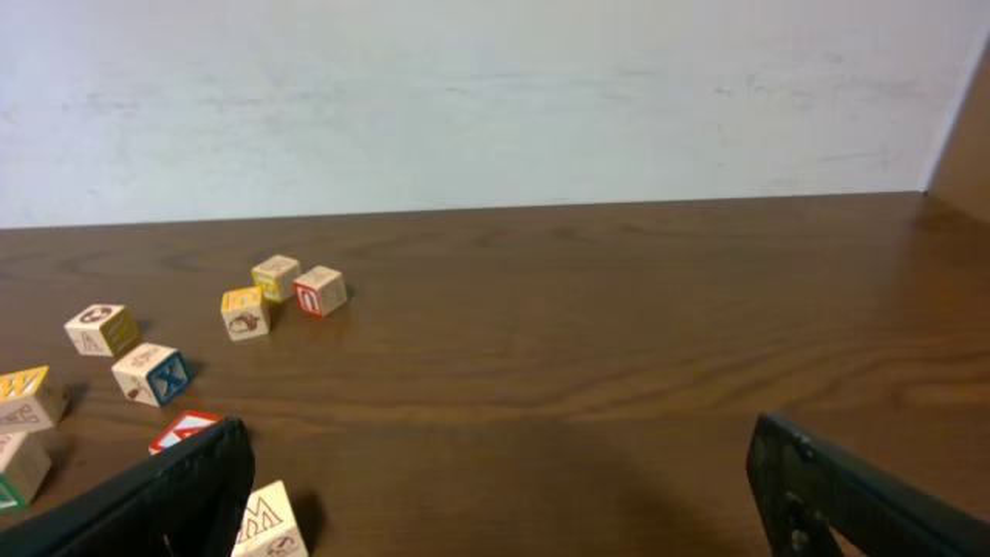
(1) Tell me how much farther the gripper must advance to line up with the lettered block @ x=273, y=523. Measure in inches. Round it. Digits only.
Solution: 4
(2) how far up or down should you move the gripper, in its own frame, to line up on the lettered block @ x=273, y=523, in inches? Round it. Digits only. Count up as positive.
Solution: -5
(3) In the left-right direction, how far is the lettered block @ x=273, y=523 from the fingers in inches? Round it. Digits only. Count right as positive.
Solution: -4
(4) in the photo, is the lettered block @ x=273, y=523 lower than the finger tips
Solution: yes
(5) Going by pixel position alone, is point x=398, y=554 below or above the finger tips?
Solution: below
